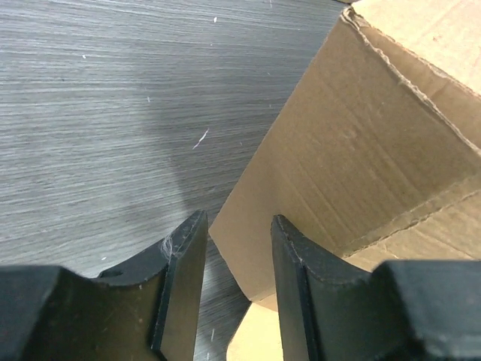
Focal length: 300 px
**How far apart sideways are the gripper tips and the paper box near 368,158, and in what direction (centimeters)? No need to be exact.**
right 5

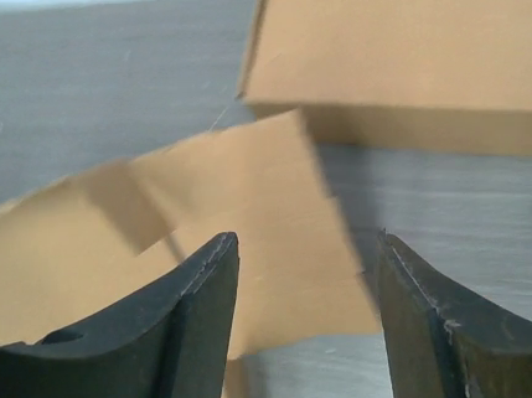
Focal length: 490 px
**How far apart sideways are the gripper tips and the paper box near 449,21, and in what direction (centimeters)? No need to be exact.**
right 10

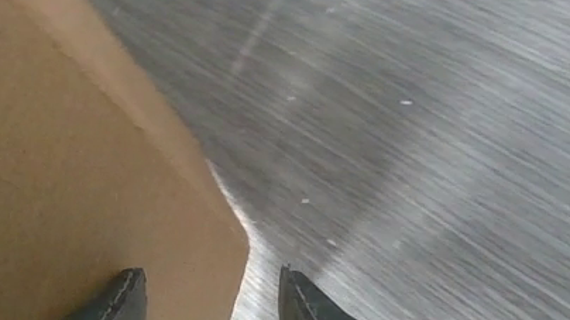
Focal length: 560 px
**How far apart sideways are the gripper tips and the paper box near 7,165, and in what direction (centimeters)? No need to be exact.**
left 4

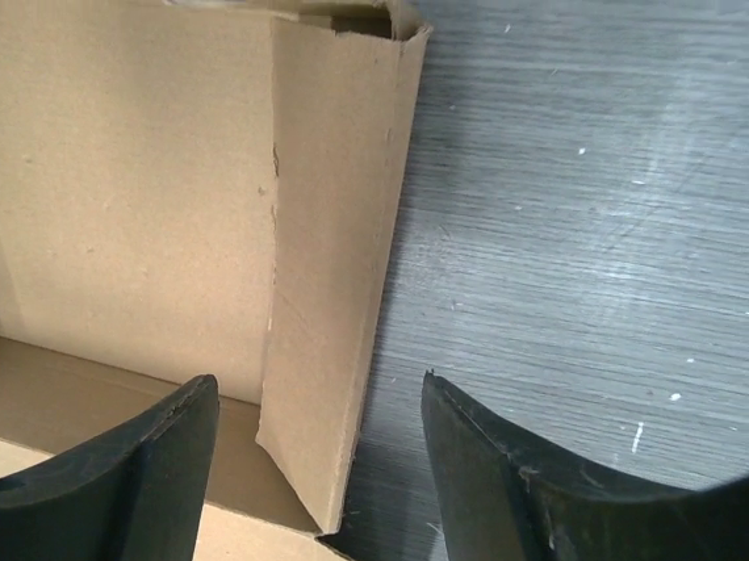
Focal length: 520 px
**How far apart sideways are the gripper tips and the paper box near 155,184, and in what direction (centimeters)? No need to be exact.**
left 7

